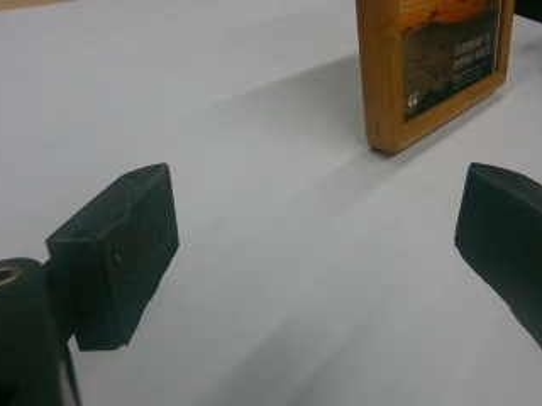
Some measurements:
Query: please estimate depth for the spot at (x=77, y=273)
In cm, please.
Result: 6.9 centimetres.
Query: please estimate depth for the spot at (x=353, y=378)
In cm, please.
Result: 13.6 centimetres.
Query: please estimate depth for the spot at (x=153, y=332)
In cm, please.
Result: 14.4 centimetres.
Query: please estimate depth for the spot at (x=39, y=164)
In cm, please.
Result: 20.3 centimetres.
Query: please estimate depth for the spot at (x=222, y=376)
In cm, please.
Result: 13.4 centimetres.
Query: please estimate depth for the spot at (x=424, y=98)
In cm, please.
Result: 23.5 centimetres.
